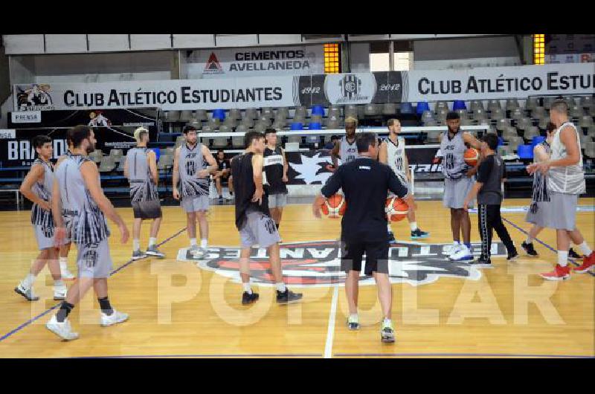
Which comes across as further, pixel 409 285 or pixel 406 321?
pixel 409 285

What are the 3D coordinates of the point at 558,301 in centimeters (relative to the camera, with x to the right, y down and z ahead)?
(261, 105, 639)

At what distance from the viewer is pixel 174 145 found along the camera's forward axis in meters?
20.5

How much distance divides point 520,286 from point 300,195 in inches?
462

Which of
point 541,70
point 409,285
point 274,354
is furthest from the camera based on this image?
point 541,70

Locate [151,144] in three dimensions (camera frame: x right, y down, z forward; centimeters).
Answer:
(-472, -169, 2059)

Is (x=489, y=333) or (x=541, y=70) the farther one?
(x=541, y=70)

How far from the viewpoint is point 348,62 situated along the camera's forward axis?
77.8 feet

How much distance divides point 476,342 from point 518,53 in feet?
67.3

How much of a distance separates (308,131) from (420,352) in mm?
14171

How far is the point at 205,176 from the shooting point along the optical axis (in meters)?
9.23

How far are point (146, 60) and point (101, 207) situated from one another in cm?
2089

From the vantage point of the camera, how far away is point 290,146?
18.8 m

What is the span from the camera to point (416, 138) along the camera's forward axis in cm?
2028

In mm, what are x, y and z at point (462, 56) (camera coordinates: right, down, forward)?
(6242, -5288, 24062)

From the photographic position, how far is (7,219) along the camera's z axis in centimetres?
1552

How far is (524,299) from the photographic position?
647cm

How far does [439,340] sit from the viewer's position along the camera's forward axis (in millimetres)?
5254

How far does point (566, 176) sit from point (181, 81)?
17.3 meters

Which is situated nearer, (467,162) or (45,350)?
(45,350)

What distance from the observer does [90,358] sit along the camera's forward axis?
16.3 feet

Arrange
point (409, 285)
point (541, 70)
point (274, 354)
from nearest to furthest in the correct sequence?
point (274, 354) < point (409, 285) < point (541, 70)

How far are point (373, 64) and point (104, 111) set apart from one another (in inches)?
407
